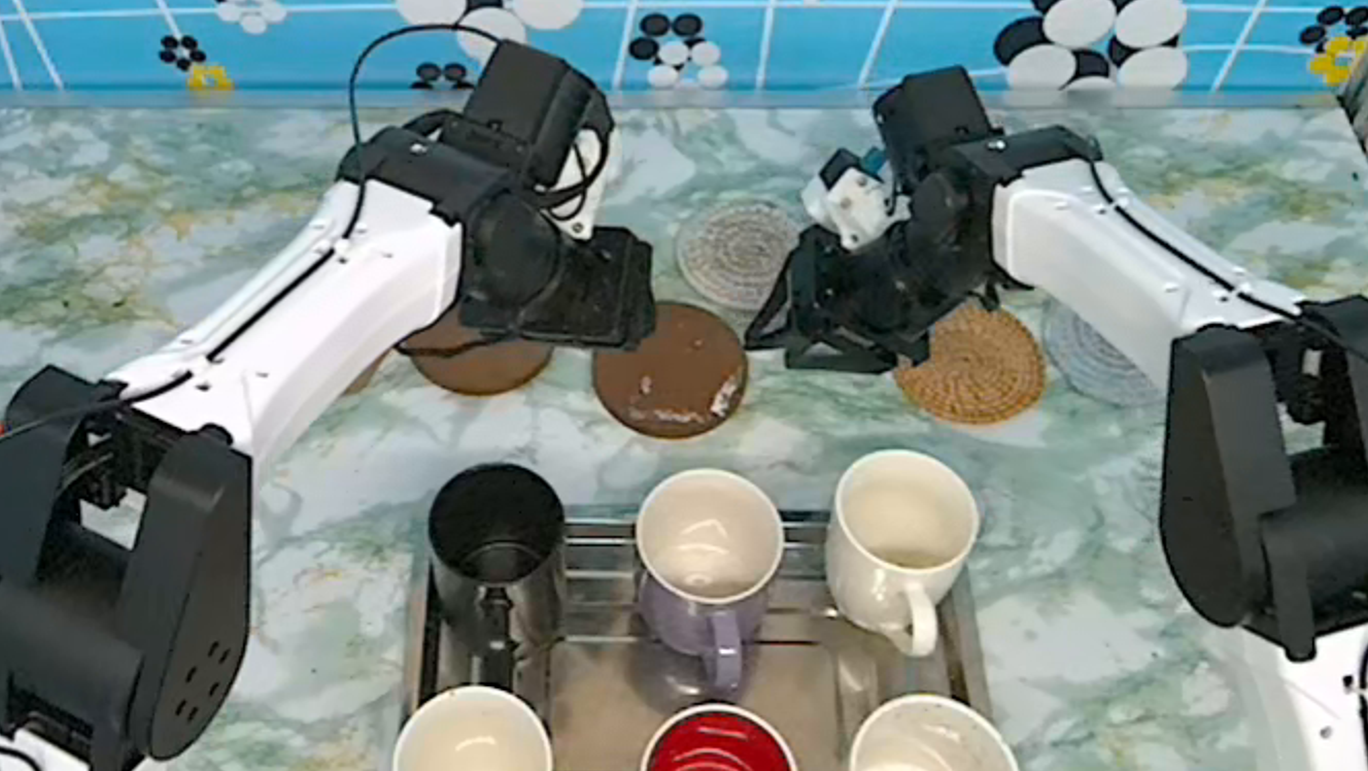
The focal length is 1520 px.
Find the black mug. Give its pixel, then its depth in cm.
(495, 537), 94.8 cm
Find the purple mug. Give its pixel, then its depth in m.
(709, 551), 0.962 m
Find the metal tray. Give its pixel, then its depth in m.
(720, 722), 0.824 m
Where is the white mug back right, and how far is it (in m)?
(909, 501), 0.907 m
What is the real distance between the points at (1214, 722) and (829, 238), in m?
0.367
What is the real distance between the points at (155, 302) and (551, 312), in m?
0.393
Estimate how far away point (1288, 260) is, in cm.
113.0
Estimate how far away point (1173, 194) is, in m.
1.176
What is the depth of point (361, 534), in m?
0.979
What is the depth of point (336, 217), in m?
0.660
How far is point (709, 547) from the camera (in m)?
0.958
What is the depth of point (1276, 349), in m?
0.647
